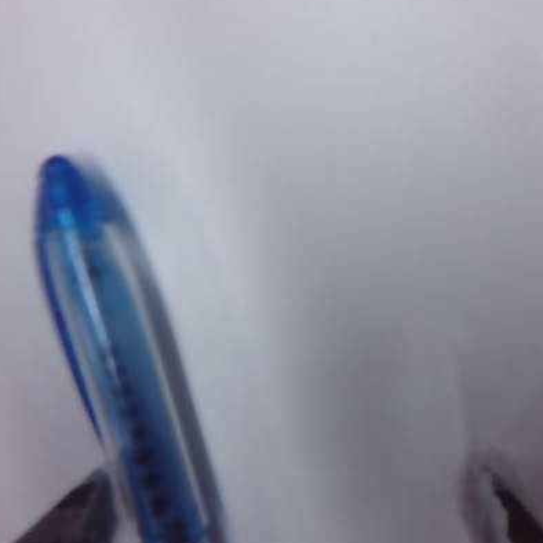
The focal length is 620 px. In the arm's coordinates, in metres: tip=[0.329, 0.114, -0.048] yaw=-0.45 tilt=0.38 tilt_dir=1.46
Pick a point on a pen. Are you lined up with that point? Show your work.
Pen: pixel (123, 367)
Spot straight below the gripper: (288, 480)
Gap right in the image ≈ -0.024 m
Gap up in the image ≈ 0.018 m
Image right, in the arm's axes = (cos(yaw), sin(yaw)) = (cos(-0.45), sin(-0.45)) = (0.900, -0.435)
Image up, in the arm's axes = (-sin(yaw), cos(yaw)) = (0.435, 0.900)
Move = gap right · image right + gap up · image up = -0.024 · (0.900, -0.435) + 0.018 · (0.435, 0.900) = (-0.014, 0.027) m
Target = tip + move = (0.329, 0.114) + (-0.014, 0.027) = (0.315, 0.141) m
Distance to move = √((-0.014)² + 0.027²) = 0.030 m
Lined up (within 0.02 m)? 0.030 ≥ 0.02, so no
